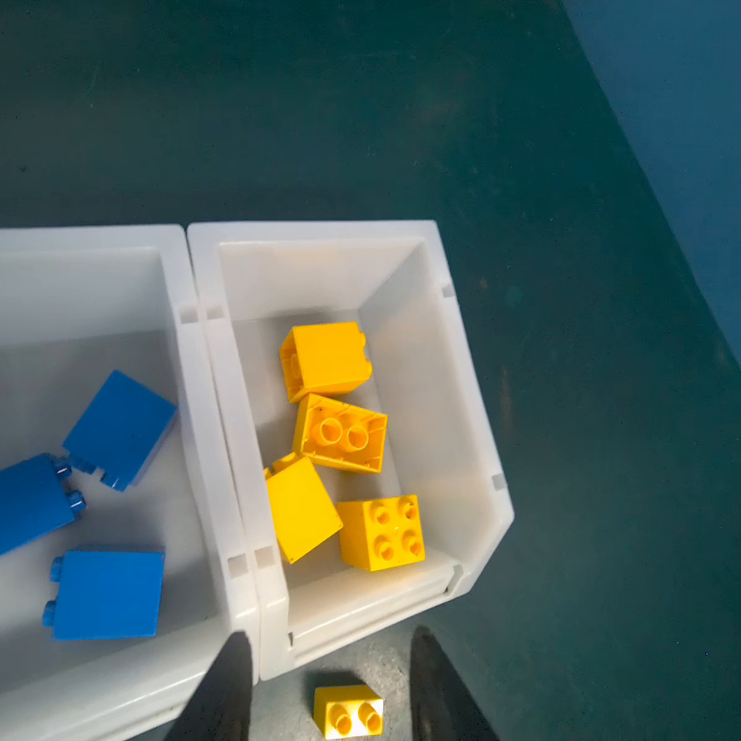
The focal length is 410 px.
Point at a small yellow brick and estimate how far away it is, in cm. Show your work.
Pixel: (347, 708)
Endpoints: (314, 714), (383, 709)
Size in the image = √((383 − 314)² + (714 − 709)²) = 69 px
Physical size ≈ 3.5 cm
Depth = focal length × physical size ÷ size in the image = 410 × 3.5 ÷ 69 = 20.8 cm
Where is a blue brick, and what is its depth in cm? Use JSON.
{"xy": [117, 436], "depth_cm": 17.8}
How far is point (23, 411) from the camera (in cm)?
19.4
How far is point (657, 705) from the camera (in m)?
0.29
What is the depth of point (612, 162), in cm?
38.0
